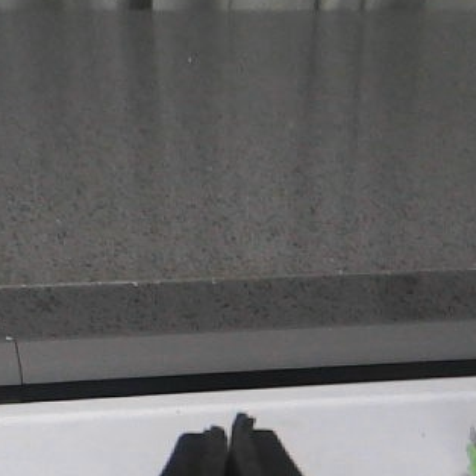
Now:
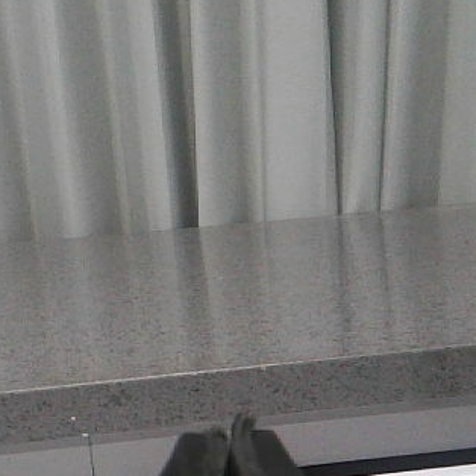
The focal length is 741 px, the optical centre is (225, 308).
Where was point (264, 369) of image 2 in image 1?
[214, 283]
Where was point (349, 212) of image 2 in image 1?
[328, 9]
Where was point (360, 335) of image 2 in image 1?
[324, 239]
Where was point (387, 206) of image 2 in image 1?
[372, 4]
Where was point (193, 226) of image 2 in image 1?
[145, 8]
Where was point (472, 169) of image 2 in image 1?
out of view
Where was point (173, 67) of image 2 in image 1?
out of view
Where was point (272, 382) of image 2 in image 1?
[222, 296]
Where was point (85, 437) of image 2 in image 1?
[9, 340]
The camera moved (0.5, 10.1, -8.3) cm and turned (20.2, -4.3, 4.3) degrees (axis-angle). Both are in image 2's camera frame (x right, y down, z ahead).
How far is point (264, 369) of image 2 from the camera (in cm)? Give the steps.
In image 1: (214, 283)
Lens distortion: small
With the camera's turn undone = (214, 283) rotated by (-20.2, 4.3, -4.3) degrees = (279, 551)
Disparity in y = 551 - 369 = 182 px
Pixels from centre = 551 - 308 = 243 px
Depth = (focal length * move down - pixels from centre * move ahead) / disparity = (741 * 10.1 - 243 * (-8.3)) / 182 = (7484.1 - (-2016.9)) / 182 = 9501 / 182 = 52.2 cm
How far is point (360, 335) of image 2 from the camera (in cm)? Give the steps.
In image 1: (324, 239)
Lens distortion: small
With the camera's turn undone = (324, 239) rotated by (-20.2, 4.3, -4.3) degrees = (390, 496)
Disparity in y = 496 - 335 = 161 px
Pixels from centre = 496 - 308 = 188 px
Depth = (focal length * move down - pixels from centre * move ahead) / disparity = (741 * 10.1 - 188 * (-8.3)) / 161 = (7484.1 - (-1560.4)) / 161 = 9044.5 / 161 = 56.2 cm
